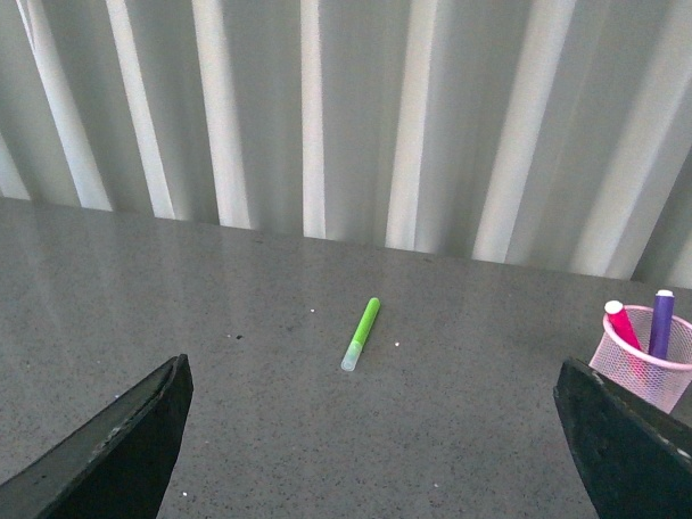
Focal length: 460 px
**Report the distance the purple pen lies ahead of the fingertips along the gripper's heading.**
27.5 centimetres

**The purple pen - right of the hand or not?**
yes

